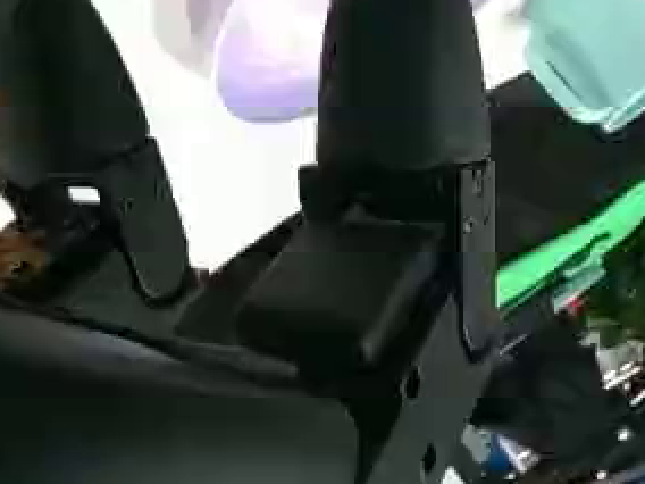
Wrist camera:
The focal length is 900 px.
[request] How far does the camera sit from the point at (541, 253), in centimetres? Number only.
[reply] 103.6
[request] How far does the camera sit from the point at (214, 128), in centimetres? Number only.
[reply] 41.8
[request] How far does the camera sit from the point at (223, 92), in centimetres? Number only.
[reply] 32.6
